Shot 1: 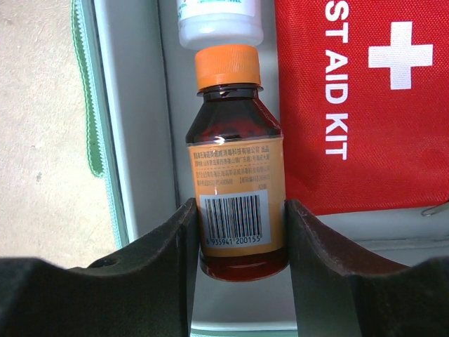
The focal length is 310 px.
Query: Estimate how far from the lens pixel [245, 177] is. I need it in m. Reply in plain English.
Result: Approximately 0.12 m.
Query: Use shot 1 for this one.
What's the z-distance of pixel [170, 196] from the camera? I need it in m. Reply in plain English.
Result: It's roughly 0.19 m from the lens.
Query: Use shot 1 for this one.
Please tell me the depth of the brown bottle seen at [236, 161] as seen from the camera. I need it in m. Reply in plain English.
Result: 0.12 m, roughly.
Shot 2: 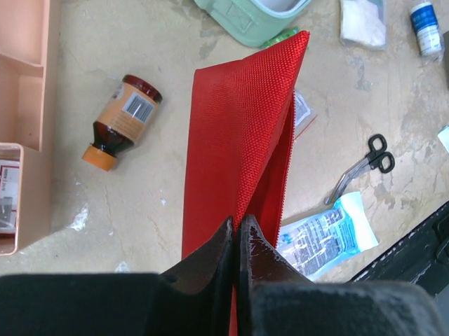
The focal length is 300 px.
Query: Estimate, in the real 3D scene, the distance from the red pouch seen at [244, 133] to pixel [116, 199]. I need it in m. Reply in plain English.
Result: Approximately 0.25 m.
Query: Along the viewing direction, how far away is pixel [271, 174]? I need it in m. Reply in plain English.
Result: About 0.17 m from the camera.
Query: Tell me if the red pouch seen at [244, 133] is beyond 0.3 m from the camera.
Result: No.
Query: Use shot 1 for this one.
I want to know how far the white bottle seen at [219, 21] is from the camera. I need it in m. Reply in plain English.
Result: The camera is 0.15 m from the white bottle seen at [219, 21].
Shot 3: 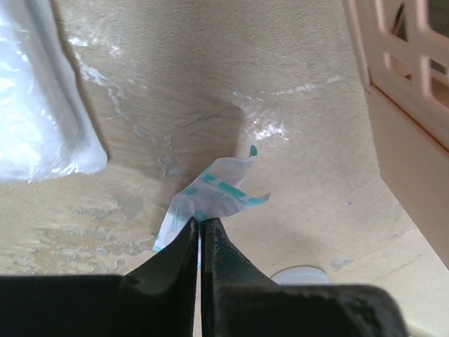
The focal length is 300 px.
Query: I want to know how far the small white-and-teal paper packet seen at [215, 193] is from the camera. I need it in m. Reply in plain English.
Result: 0.14 m or so.
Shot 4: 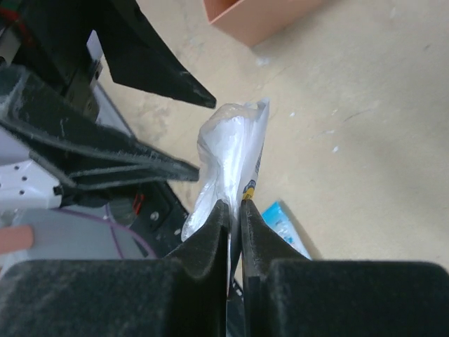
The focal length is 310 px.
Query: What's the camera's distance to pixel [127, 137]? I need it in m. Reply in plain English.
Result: Roughly 0.17 m.
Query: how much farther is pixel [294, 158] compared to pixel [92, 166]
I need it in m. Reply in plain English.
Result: I'd say 0.20 m.
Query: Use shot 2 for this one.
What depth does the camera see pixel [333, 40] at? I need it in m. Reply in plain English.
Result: 0.44 m.
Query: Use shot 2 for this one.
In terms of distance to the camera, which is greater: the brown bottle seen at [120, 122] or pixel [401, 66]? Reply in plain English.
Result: Pixel [401, 66] lies farther out.
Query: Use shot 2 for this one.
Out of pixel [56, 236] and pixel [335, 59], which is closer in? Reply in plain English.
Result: Going with pixel [56, 236].
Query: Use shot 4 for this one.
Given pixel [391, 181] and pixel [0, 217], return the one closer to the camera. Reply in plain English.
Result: That would be pixel [391, 181].
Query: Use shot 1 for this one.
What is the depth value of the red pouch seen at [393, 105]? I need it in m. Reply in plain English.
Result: Close to 0.17 m.
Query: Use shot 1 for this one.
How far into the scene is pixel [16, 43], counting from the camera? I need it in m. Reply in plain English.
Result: 0.21 m or so.
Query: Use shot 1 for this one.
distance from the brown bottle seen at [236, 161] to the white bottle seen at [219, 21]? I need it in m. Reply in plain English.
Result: roughly 0.08 m
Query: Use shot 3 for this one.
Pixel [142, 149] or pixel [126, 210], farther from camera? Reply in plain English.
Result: pixel [126, 210]
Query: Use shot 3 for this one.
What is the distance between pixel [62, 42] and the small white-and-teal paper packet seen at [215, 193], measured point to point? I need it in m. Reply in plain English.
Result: Somewhere around 0.08 m.
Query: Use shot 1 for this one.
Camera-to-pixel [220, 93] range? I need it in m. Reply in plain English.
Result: I'd say 0.12 m.
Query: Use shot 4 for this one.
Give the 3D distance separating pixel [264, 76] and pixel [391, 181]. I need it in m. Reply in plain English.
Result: It comes to 0.21 m.
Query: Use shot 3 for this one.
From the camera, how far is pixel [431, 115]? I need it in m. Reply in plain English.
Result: About 0.09 m.
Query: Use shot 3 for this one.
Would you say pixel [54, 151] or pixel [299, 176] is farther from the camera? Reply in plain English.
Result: Pixel [299, 176], it's more distant.
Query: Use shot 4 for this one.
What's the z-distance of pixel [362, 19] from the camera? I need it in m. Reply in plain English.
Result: About 0.33 m.
